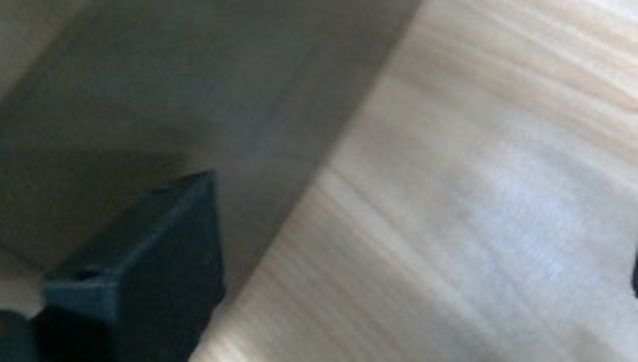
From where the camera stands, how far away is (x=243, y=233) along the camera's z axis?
15.7 centimetres

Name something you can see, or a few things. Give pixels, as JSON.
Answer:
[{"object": "box wall", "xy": [228, 45]}]

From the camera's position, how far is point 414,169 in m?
0.153

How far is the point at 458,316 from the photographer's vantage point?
0.431 feet

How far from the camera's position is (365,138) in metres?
0.162

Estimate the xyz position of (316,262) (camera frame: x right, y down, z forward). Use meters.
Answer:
(0.000, 0.023, 0.147)

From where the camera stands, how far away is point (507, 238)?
137 millimetres

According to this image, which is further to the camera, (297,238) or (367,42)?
(367,42)

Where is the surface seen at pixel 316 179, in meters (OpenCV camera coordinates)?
(0.000, 0.000, 0.159)

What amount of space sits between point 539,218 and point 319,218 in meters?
0.061

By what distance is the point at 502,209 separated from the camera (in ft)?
0.463

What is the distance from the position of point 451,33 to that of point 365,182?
0.060 metres

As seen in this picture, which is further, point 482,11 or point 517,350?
point 482,11

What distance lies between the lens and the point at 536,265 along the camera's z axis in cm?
13.2

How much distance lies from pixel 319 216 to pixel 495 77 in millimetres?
70

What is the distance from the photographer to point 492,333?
12.8 centimetres

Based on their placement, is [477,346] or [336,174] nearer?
[477,346]
